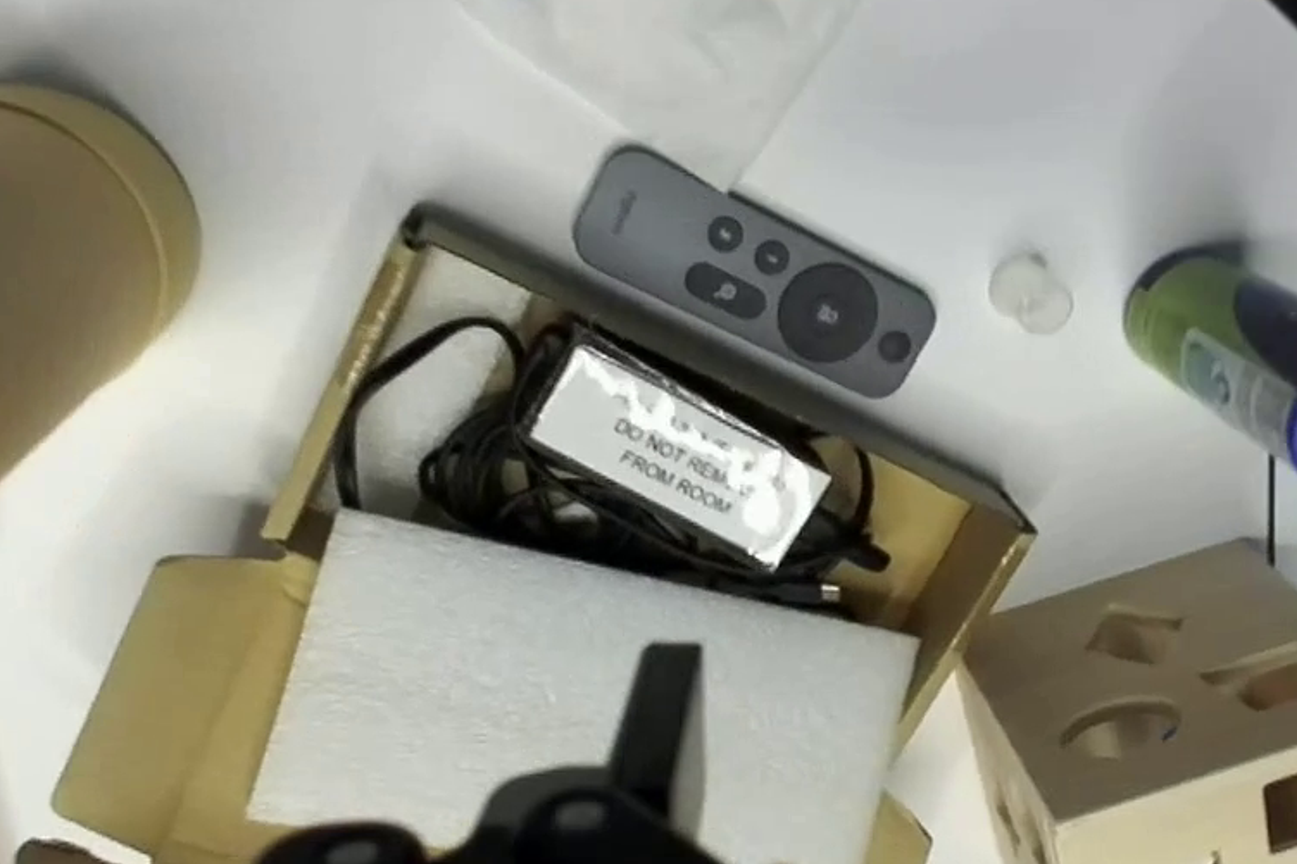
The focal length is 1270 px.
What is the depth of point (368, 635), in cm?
44.9
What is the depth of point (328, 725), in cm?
44.9
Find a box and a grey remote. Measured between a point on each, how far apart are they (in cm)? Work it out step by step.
Box: at (164, 761), depth ≈ 44.2 cm
Grey remote: at (671, 235), depth ≈ 46.3 cm
Difference in the image plane ≈ 25.7 cm
Depth difference = 46.3 - 44.2 = 2.1 cm
Total distance = sqrt(difference in the image plane^2 + depth difference^2) = sqrt(25.7^2 + 2.1^2) = 25.8 cm
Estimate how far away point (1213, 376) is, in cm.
44.3
